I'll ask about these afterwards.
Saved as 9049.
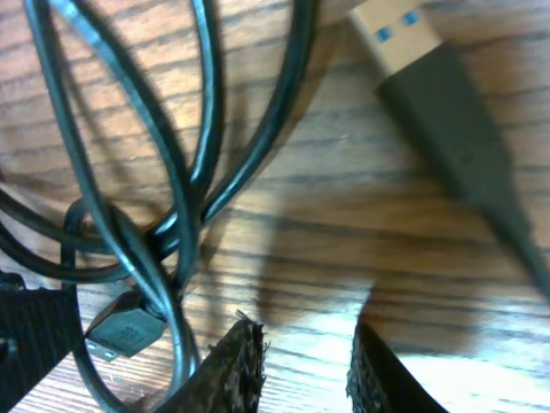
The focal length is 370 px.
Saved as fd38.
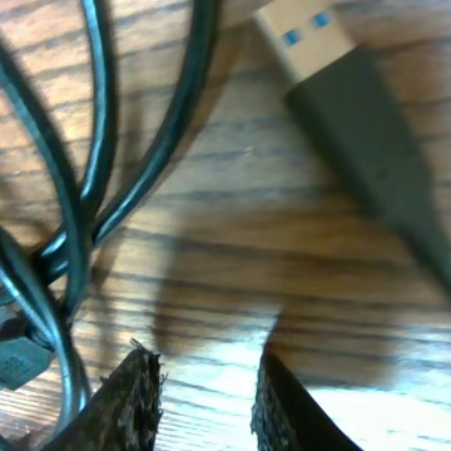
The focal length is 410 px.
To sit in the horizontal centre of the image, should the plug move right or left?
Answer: Right.
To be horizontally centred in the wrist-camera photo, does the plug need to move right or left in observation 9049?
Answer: Right.
